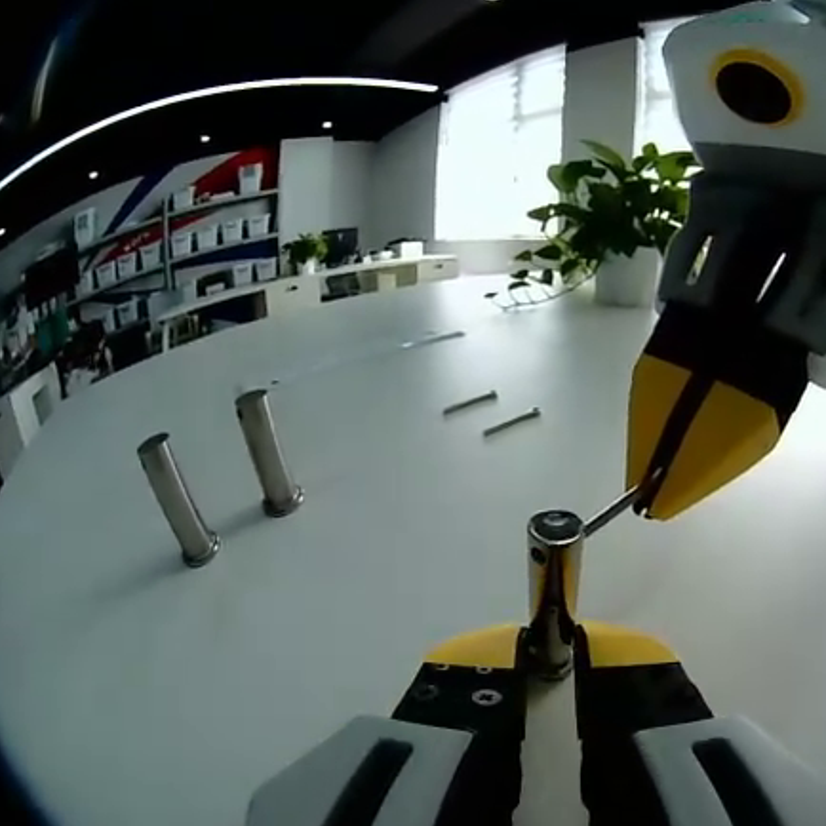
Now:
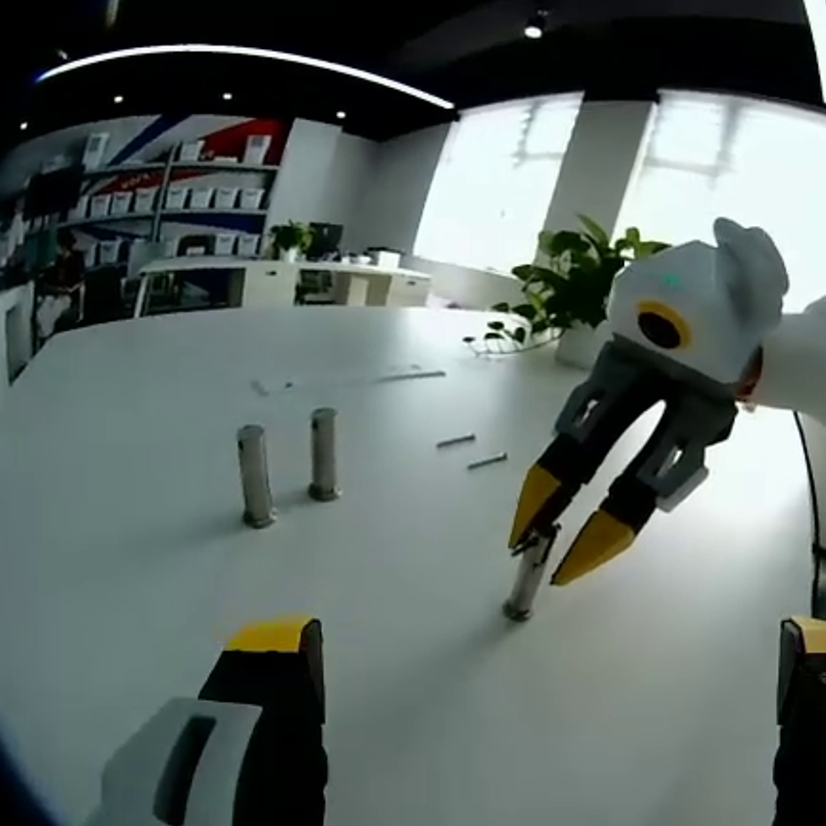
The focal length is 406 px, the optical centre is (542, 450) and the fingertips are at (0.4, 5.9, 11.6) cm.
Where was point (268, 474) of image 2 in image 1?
[190, 495]
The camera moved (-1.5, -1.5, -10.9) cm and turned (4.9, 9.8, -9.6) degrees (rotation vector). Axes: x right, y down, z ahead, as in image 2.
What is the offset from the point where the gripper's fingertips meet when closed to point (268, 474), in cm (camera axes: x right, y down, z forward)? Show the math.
Same point in image 1: (190, 495)
Lens distortion: too large to triangulate
Estimated depth ≈ 21.8 cm
Right of the camera ≈ -17.7 cm
Down from the camera ≈ 1.5 cm
From the fingertips = (right, down, depth) − fingertips = (-17.7, 1.5, 21.8) − (0.4, 5.9, 11.6) = (-18.1, -4.4, 10.2) cm
Between the fingers? no
